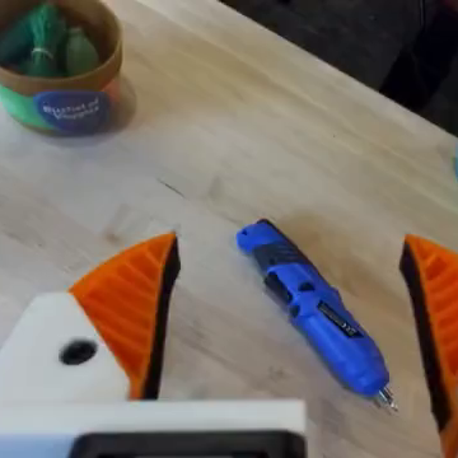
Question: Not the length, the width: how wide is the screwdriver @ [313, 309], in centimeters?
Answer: Looks like 4.9 cm.

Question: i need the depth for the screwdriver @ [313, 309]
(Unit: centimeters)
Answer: Roughly 42.9 cm from the viewpoint.

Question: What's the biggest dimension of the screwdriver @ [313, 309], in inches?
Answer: I'd put the screwdriver @ [313, 309] at 8.9 in.

